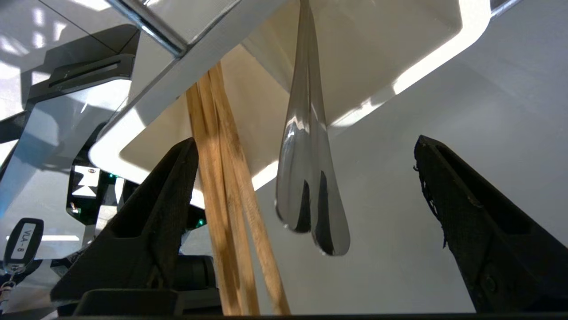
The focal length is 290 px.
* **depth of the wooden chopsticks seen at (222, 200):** 0.147 m
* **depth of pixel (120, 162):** 0.132 m
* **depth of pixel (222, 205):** 0.146 m
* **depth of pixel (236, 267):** 0.140 m
